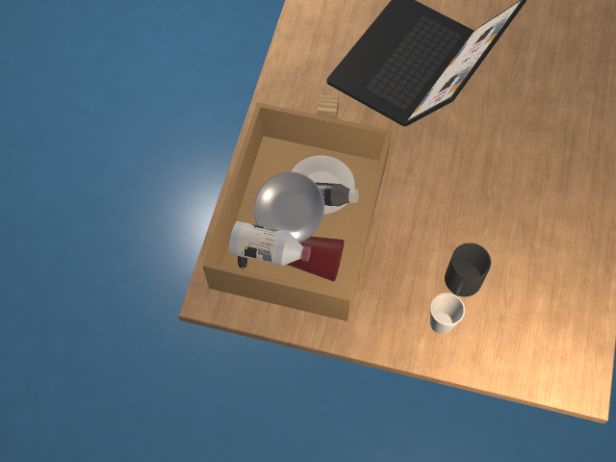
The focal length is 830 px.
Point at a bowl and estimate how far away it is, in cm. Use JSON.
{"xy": [290, 205], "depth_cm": 172.4}
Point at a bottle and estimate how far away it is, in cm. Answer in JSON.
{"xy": [266, 244], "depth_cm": 162.2}
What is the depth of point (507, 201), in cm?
182.9
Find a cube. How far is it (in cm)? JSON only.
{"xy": [327, 106], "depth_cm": 188.6}
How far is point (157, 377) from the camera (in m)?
2.606
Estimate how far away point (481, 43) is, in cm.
184.9
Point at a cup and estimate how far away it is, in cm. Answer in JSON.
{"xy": [321, 257], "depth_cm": 167.9}
